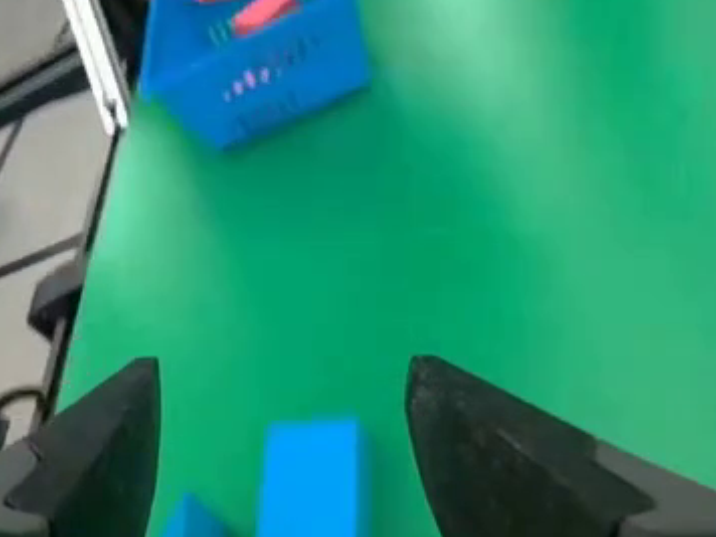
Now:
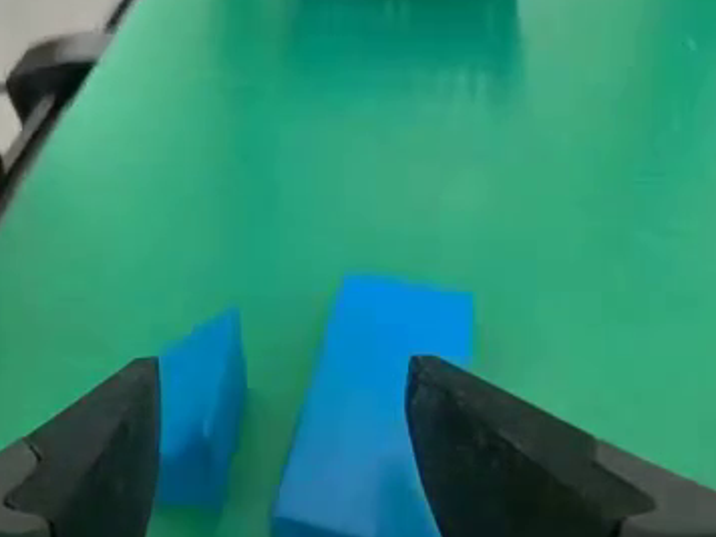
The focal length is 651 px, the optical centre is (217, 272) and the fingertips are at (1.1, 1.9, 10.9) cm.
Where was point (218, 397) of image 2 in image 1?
out of view
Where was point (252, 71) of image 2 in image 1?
[198, 240]
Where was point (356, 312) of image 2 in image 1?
[284, 455]
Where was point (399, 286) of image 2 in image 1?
[311, 423]
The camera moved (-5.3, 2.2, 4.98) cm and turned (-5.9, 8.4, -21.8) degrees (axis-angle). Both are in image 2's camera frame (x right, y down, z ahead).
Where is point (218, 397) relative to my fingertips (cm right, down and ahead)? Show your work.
Match in image 1: out of view, so can't triangulate
Depth ≈ 12.5 cm
Right of the camera = (x − centre x) × depth ÷ focal length = (218 − 217) × 12.5 ÷ 651 = 0.0 cm
Down from the camera = (y − centre y) × depth ÷ focal length = (397 − 272) × 12.5 ÷ 651 = 2.4 cm
Offset = (right, down, depth) − fingertips = (0.0, 2.4, 12.5) − (1.1, 1.9, 10.9) = (-1.1, 0.5, 1.6) cm
Would the fingertips close on that exact spot? maybe
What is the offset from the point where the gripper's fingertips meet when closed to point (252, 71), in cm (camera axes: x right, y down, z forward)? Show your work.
Match in image 1: (198, 240)
Lens distortion: small
Without the rotation = (198, 240) rotated by (5.9, -8.4, 21.8) degrees = (129, 150)
Disparity in x = 129 − 252 = -123 px
Pixels from centre = 129 − 217 = -88 px
Depth = (focal length × move right − pixels from centre × move ahead) ÷ disparity = (651 × (-5.3) − (-88) × 4.98) ÷ (-123) = (-3450.3 − (-438.24)) ÷ (-123) = -3012.06 ÷ (-123) = 24.5 cm
Right of the camera = (x − centre x) × depth ÷ focal length = (252 − 217) × 24.5 ÷ 651 = 1.3 cm
Down from the camera = (y − centre y) × depth ÷ focal length = (71 − 272) × 24.5 ÷ 651 = -7.6 cm
Offset = (right, down, depth) − fingertips = (1.3, -7.6, 24.5) − (1.1, 1.9, 10.9) = (0.2, -9.5, 13.6) cm
Would the fingertips close on that exact spot? no
